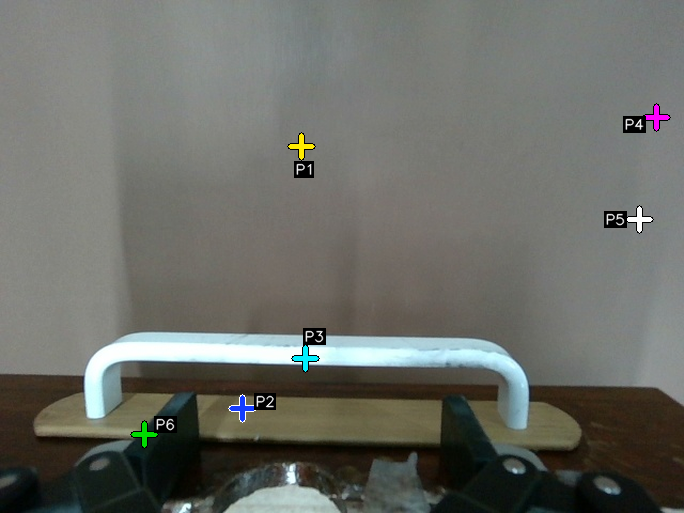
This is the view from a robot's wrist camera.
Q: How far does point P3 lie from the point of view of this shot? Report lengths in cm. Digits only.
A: 16.1
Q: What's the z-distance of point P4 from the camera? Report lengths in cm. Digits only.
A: 26.1
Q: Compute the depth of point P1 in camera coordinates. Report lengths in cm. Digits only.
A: 27.5
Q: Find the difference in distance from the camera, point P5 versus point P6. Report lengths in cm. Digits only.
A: 15.8
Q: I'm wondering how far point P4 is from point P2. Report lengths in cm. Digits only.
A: 30.0
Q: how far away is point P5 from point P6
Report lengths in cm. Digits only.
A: 31.2
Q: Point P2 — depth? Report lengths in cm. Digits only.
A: 17.7
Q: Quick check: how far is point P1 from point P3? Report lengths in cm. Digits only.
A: 16.2
